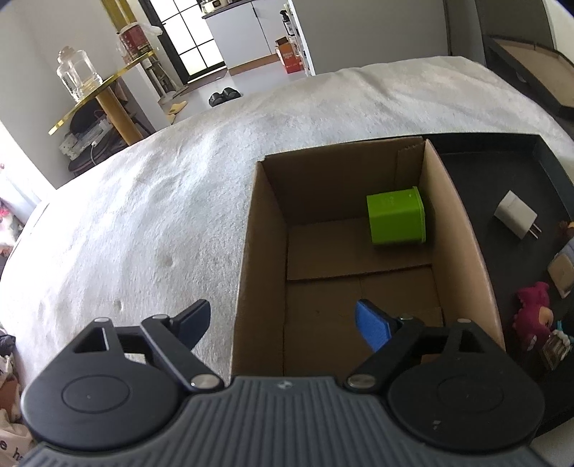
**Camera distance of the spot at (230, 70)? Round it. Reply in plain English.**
The depth of the spot at (230, 70) is 227 centimetres.

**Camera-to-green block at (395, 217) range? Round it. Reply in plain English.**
The green block at (395, 217) sits 20 centimetres from the camera.

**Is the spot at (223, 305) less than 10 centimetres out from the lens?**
no

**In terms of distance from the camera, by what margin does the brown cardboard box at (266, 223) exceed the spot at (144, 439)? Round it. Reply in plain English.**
Depth-wise, the brown cardboard box at (266, 223) exceeds the spot at (144, 439) by 18 centimetres.

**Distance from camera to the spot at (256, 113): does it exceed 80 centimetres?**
no

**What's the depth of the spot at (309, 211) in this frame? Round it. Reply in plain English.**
Measured from the camera, the spot at (309, 211) is 26 centimetres away.

